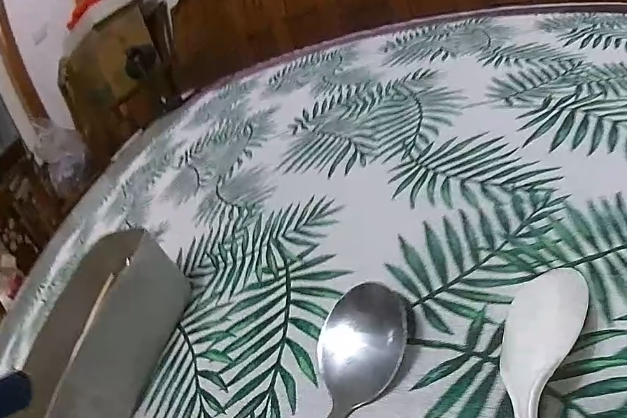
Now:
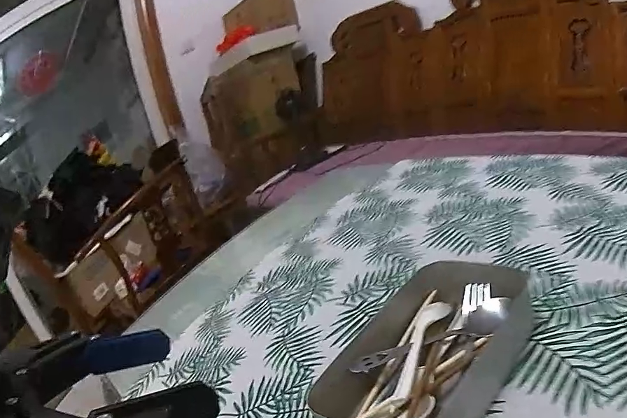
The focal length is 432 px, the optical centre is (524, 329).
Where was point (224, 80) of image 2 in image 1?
[74, 56]
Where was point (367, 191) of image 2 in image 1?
[158, 141]
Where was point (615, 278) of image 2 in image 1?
[314, 194]
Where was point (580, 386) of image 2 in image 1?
[195, 411]
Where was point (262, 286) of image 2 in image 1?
[47, 291]
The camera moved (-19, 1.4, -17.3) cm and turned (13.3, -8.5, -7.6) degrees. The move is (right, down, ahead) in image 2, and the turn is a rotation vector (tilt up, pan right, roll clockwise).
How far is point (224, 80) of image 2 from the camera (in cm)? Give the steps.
In image 1: (74, 56)
Lens distortion: too large to triangulate
Depth by eye: about 142.2 cm
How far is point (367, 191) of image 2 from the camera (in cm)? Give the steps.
In image 1: (158, 141)
Lens distortion: too large to triangulate
Depth by eye: about 83.1 cm
